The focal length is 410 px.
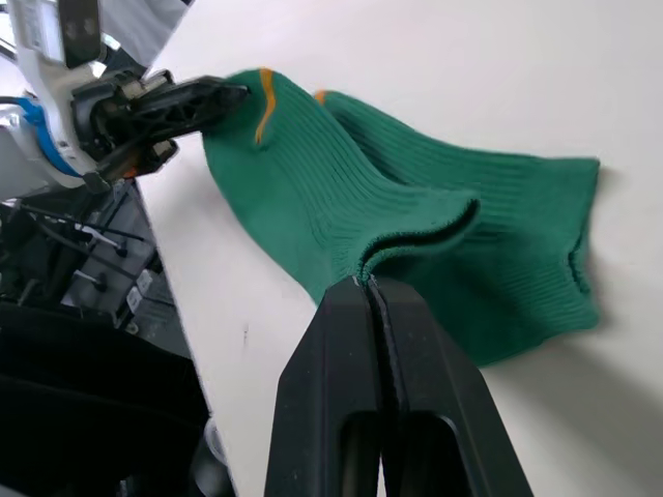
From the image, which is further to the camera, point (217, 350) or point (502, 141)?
point (217, 350)

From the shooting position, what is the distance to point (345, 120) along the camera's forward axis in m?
0.217

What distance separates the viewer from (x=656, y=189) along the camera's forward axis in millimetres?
122

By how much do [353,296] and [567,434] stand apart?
0.283 ft

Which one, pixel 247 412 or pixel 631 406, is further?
pixel 247 412

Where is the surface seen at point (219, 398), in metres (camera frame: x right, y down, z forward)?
(-0.060, 0.081, 0.216)

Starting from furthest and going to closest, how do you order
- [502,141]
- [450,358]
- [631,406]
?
[502,141] > [631,406] > [450,358]

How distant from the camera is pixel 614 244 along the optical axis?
4.87 inches

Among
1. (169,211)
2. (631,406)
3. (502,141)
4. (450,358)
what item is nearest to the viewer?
(450,358)

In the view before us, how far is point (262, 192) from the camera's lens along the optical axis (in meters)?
0.230

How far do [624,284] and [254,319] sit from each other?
6.63 inches

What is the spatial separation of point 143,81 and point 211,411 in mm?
215

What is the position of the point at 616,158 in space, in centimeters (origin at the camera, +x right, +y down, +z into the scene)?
(9.5, -2.9, 13.2)

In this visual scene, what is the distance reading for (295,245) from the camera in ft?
0.667

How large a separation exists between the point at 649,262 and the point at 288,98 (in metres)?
0.180

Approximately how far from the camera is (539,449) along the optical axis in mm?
117

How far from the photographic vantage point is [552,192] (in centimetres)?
14.0

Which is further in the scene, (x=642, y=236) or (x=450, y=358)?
(x=642, y=236)

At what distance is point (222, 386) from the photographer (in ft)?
0.718

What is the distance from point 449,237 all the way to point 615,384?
2.42 inches

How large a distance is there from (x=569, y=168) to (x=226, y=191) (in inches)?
7.45

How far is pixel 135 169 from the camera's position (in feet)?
0.899

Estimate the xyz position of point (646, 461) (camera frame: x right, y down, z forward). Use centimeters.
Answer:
(8.1, 5.5, 10.2)
